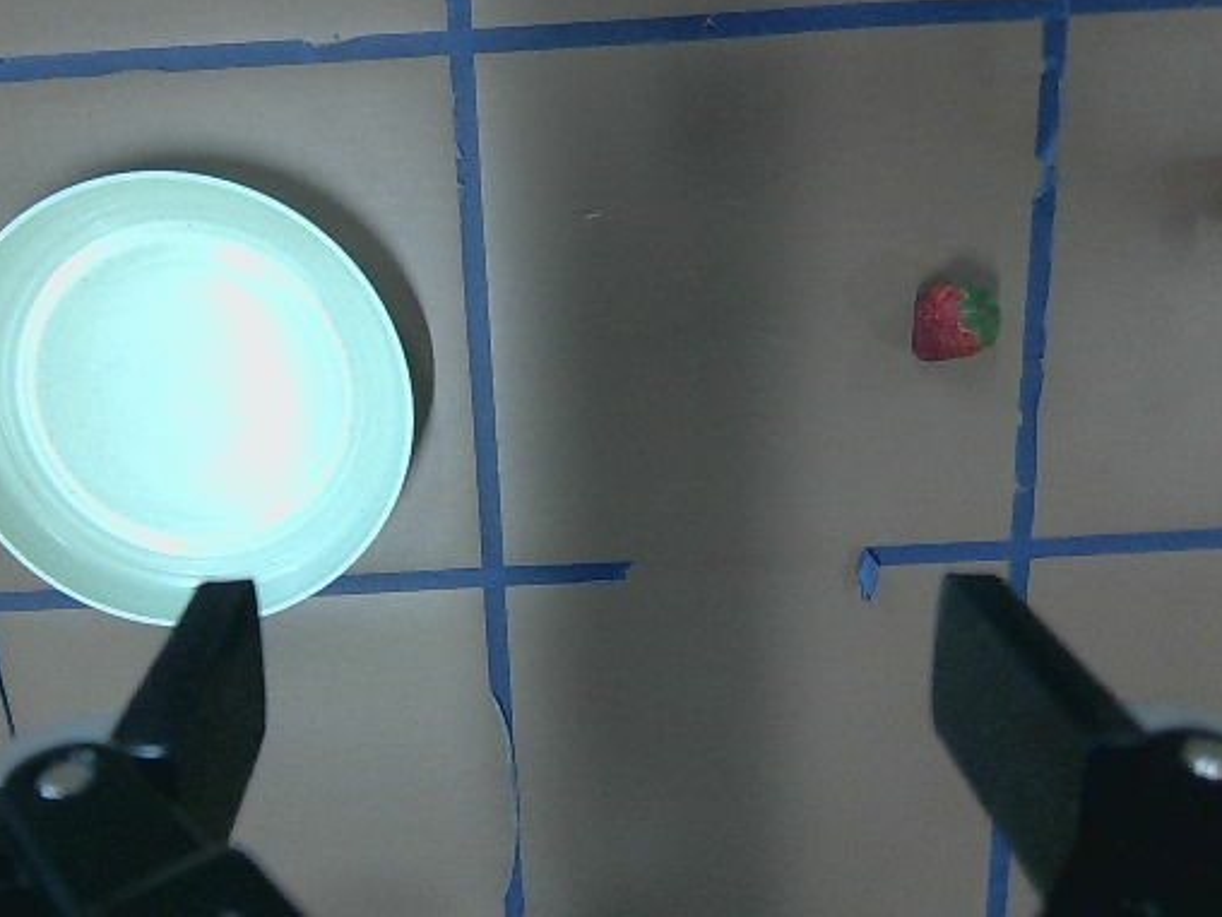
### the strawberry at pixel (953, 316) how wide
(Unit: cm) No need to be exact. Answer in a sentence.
It measures about 3cm.

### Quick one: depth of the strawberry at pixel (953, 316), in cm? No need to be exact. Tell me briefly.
About 45cm.

